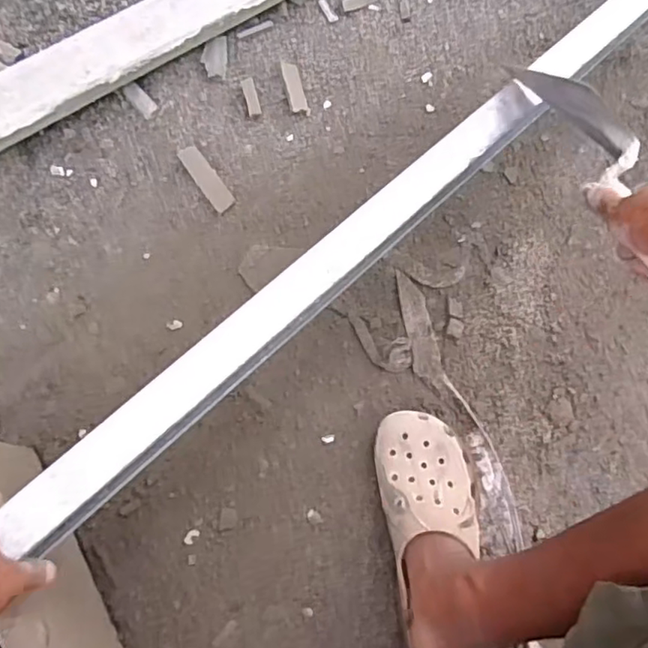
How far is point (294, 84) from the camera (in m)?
0.894
